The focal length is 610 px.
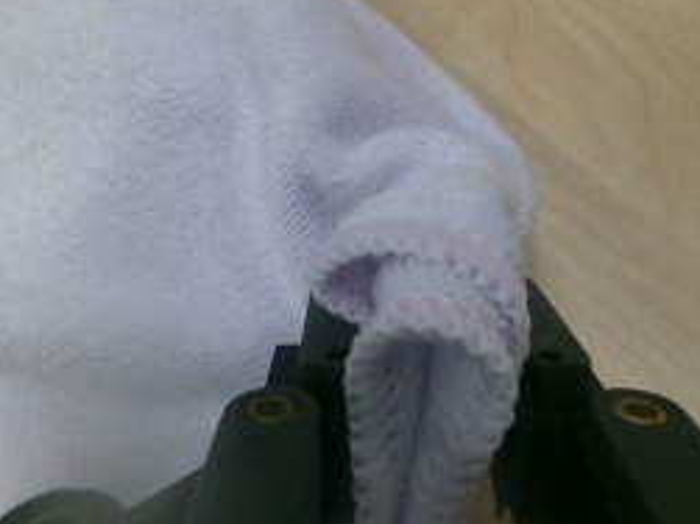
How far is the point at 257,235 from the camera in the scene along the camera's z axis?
12.4cm

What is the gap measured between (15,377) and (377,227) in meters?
0.077

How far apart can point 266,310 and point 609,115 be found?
87mm

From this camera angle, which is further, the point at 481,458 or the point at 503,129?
the point at 503,129

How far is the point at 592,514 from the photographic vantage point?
6.8 centimetres

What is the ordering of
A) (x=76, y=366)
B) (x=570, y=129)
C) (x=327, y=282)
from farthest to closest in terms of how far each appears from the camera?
1. (x=570, y=129)
2. (x=76, y=366)
3. (x=327, y=282)

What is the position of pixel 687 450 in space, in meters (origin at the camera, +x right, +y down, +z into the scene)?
(0.035, 0.020, 0.062)

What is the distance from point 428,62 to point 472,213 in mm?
73

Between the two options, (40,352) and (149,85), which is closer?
(40,352)

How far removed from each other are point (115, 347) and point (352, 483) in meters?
0.062

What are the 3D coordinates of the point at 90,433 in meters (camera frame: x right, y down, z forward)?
(-0.047, 0.031, 0.110)

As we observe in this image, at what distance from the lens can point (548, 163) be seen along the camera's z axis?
0.442ft

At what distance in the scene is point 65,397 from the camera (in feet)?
0.369

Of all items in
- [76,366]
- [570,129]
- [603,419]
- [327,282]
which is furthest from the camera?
[570,129]

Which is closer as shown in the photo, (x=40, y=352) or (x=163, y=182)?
(x=40, y=352)

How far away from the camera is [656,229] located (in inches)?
4.83

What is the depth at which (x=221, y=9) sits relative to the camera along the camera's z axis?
149 mm

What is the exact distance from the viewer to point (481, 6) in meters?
0.156

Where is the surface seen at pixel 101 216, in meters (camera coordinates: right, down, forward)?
(-0.055, -0.010, 0.136)

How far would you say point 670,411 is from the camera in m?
0.069

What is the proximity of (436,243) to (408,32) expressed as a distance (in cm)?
9.8

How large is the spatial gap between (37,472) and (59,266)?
0.045m

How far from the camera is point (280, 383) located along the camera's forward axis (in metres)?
0.081
